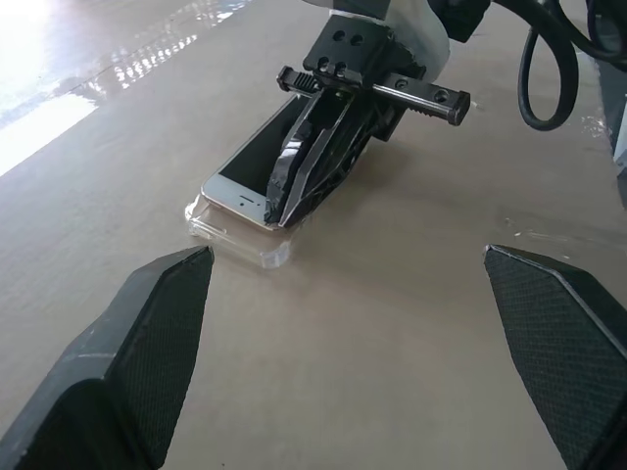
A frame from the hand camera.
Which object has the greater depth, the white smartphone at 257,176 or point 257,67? Point 257,67.
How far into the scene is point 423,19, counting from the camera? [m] Approximately 0.184 metres.
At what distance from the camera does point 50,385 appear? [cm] Approximately 5.4 centimetres.
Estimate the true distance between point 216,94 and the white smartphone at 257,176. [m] Approximately 0.121 metres.
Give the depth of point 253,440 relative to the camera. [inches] Approximately 5.5 inches.
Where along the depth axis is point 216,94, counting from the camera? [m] Approximately 0.295 metres.
